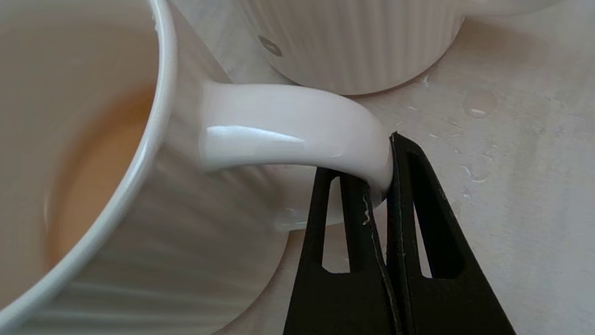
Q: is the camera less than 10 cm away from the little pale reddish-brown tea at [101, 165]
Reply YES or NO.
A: NO.
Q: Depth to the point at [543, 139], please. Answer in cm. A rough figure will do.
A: 15 cm.
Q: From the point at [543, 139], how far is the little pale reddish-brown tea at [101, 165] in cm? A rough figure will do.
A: 15 cm.
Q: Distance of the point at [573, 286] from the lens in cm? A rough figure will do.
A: 13 cm.
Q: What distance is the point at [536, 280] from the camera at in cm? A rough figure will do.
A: 13 cm.
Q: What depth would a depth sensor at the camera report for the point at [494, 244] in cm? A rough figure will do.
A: 14 cm.
